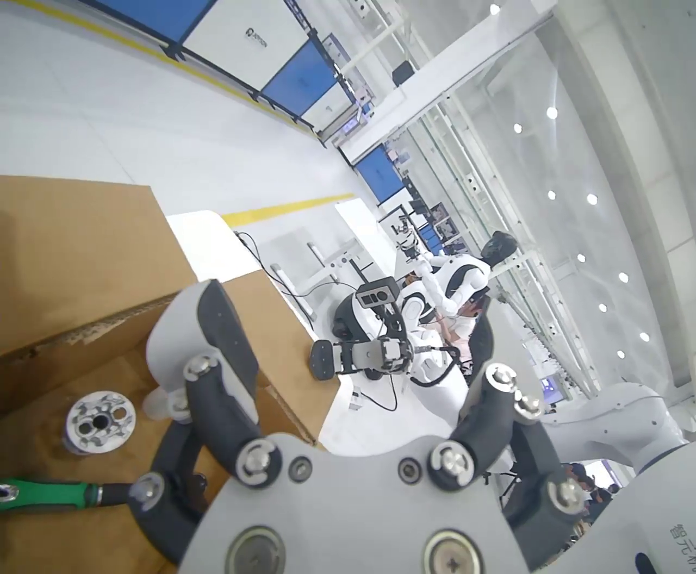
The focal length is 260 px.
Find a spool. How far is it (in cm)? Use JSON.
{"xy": [100, 421], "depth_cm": 23.4}
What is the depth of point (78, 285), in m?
0.182
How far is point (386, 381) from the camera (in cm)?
237.0
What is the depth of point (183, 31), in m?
1.957
